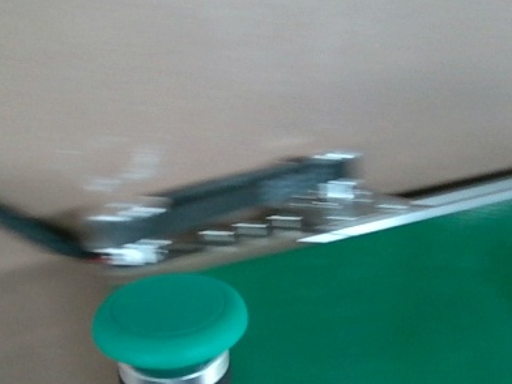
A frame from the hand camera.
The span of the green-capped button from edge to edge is 4 cm.
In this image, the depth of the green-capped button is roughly 12 cm.
